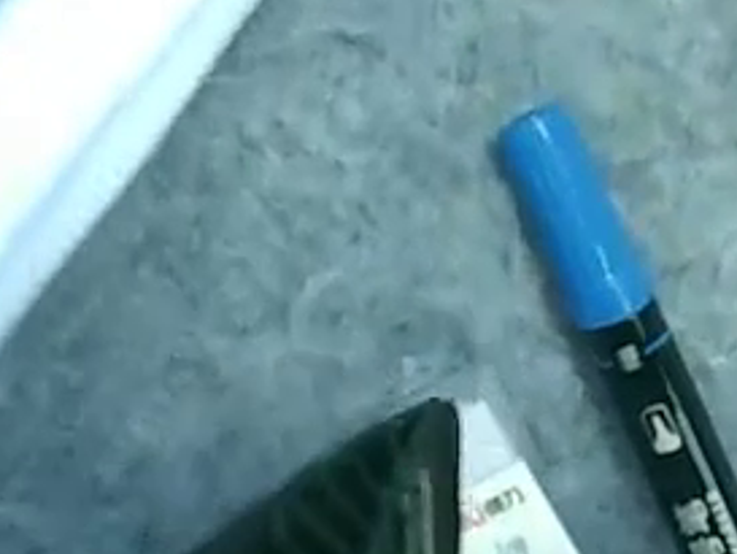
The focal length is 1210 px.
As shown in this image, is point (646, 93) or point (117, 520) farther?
point (117, 520)

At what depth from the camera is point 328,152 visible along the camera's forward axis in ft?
0.48

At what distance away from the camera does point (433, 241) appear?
0.490 feet

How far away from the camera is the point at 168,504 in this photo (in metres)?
0.16

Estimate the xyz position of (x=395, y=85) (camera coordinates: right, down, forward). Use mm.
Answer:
(3, -23, 145)

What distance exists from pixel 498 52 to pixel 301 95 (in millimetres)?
24

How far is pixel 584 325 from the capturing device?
0.465ft

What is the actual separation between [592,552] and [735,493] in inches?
0.87

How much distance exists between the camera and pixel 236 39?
0.477 ft

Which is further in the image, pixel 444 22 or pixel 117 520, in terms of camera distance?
pixel 117 520

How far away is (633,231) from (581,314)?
0.01m

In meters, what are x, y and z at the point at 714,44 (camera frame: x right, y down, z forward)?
(0.041, -0.028, 0.140)

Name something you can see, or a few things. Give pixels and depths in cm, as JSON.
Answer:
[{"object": "blue-capped marker", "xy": [703, 501], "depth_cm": 14.4}]

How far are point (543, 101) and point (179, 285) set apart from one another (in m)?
0.05

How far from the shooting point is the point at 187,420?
158 millimetres

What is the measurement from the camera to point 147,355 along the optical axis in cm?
15.7

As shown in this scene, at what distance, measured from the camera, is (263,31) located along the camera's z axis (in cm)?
14.5
